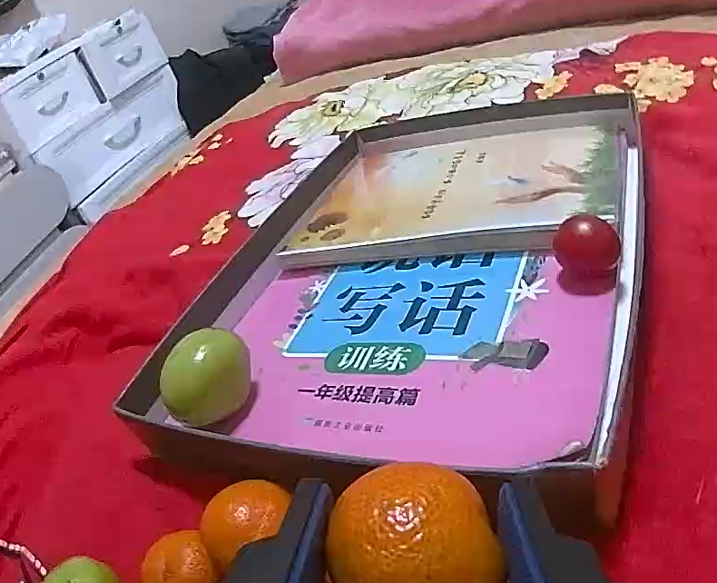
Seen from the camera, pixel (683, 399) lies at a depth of 6.6 inches.
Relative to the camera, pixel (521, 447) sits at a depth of 7.2 inches.
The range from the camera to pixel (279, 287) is 13.5 inches.
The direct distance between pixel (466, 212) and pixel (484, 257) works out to 1.4 inches.
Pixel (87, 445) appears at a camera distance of 11.3 inches.
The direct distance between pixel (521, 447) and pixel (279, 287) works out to 7.8 inches.
